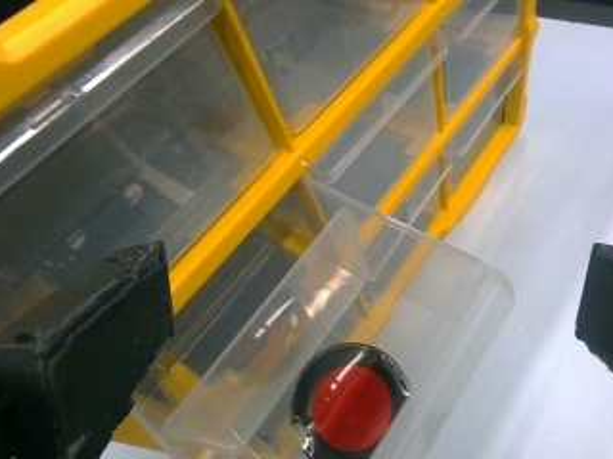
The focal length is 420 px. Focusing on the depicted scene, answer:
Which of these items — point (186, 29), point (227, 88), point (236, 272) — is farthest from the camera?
point (236, 272)

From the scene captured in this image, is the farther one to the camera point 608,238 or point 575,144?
point 575,144

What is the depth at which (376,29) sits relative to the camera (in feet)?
0.654

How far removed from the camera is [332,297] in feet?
0.694

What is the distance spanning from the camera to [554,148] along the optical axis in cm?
39.9

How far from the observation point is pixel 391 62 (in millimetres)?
209

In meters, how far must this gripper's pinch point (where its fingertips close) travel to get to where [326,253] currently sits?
0.078

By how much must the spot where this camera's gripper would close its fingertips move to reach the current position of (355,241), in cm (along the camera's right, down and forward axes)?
(0.6, -0.2, 8.6)

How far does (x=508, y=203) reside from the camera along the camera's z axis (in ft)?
1.253

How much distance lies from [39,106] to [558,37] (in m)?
0.564

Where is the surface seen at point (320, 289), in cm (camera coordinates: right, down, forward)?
(0.7, 2.9, 20.0)

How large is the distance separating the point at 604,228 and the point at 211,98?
35.1 centimetres

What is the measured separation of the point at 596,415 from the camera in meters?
0.272

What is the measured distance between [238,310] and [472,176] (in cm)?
27.2

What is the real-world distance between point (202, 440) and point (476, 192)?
12.43 inches

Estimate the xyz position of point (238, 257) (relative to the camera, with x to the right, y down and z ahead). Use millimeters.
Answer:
(-33, 14, 207)

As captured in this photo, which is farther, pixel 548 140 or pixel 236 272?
pixel 548 140

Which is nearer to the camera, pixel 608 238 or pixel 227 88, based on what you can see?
pixel 227 88

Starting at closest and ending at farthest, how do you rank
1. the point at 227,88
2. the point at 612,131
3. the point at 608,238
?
1. the point at 227,88
2. the point at 608,238
3. the point at 612,131

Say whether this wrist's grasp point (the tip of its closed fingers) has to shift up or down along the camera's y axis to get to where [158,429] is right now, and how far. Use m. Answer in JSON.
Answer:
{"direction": "down", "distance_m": 0.067}

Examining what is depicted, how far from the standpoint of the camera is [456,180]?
370mm

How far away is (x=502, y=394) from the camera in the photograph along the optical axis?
29.7cm

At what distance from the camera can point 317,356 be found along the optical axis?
220 millimetres

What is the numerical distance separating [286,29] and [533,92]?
0.393 meters

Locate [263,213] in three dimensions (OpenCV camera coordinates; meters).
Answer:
(-0.018, -0.007, 0.185)

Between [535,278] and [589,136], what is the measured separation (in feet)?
0.564

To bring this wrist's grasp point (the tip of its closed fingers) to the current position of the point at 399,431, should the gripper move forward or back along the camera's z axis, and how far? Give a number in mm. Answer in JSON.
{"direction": "forward", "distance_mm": 23}
